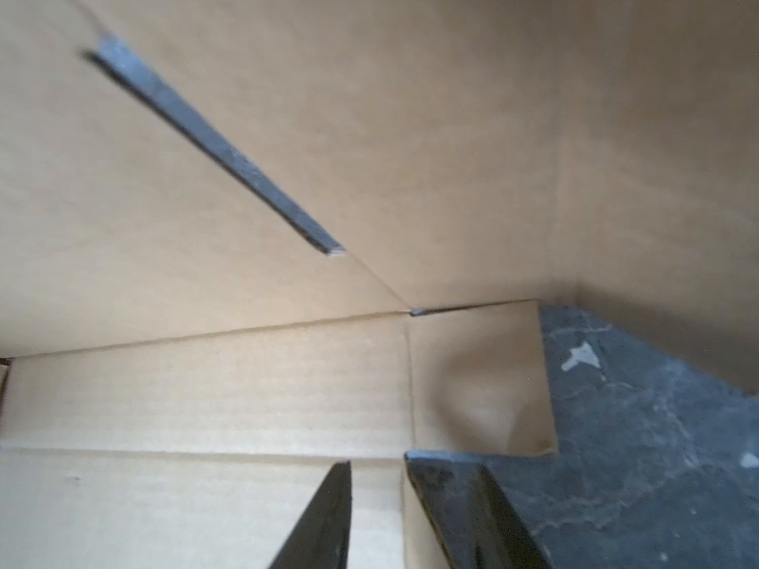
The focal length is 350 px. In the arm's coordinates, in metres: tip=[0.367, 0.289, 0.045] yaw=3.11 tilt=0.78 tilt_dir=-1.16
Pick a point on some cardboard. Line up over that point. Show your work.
Cardboard: pixel (202, 390)
Spot straight below the gripper: (437, 456)
Error right in the image: about -0.100 m
Error up in the image: about 0.020 m
Image right, in the arm's axes = (cos(yaw), sin(yaw)) = (cos(3.11), sin(3.11)) = (-1.000, 0.032)
Image up, in the arm's axes = (-sin(yaw), cos(yaw)) = (-0.032, -1.000)
Move = error right * image right + error up * image up = -0.100 * (-1.000, 0.032) + 0.020 * (-0.032, -1.000) = (0.099, -0.023) m
Target = tip + move = (0.367, 0.289) + (0.099, -0.023) = (0.466, 0.266) m
Distance to move = sqrt(0.099^2 + (-0.023)^2) = 0.102 m
Already lined up (within 0.02 m)? 0.102 >= 0.02, so no
